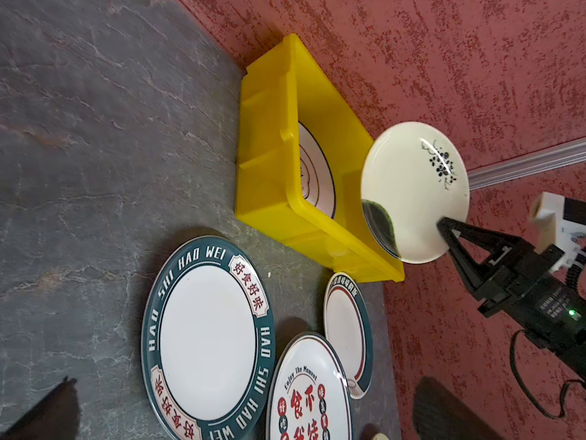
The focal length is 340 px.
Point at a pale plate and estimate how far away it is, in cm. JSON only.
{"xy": [414, 172], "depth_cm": 41.2}
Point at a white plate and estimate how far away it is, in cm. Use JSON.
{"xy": [316, 172], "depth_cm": 56.4}
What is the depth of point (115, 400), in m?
0.255
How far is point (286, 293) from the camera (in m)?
0.475
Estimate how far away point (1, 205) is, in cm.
22.9
